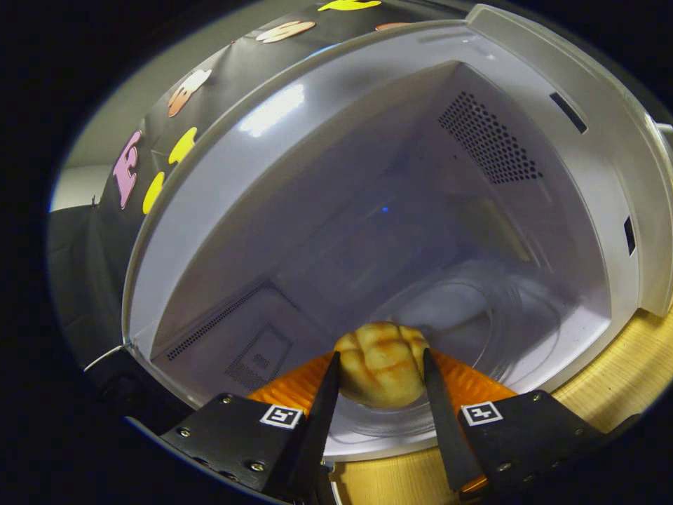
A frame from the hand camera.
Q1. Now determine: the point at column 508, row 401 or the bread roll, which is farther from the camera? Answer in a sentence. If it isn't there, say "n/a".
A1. Between the point at column 508, row 401 and the bread roll, the one lying at greater depth is the bread roll.

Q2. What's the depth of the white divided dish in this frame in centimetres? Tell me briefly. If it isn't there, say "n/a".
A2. n/a

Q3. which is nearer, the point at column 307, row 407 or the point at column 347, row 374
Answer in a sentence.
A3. Between the point at column 307, row 407 and the point at column 347, row 374, the one closer to the camera is the point at column 307, row 407.

